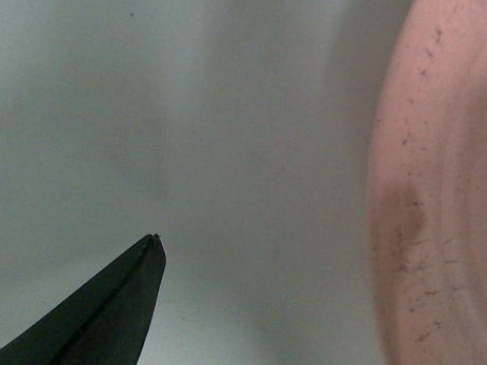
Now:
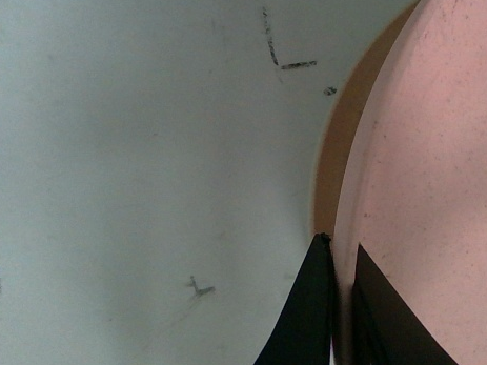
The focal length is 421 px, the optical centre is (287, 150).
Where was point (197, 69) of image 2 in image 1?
out of view
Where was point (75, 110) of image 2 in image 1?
out of view
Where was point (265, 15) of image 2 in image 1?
out of view
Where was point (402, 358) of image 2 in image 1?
on the gripper
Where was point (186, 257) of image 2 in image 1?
out of view
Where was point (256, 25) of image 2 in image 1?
out of view
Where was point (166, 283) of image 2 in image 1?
out of view
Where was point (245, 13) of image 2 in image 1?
out of view
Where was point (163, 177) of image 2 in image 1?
out of view
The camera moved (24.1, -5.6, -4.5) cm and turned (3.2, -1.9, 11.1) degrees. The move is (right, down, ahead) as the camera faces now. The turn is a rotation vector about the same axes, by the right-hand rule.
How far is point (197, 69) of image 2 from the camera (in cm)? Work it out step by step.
Match in image 1: out of view, so can't triangulate
Depth by eye ~ 18.4 cm
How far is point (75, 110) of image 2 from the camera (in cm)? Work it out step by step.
Match in image 1: out of view, so can't triangulate
Depth by eye ~ 17.7 cm
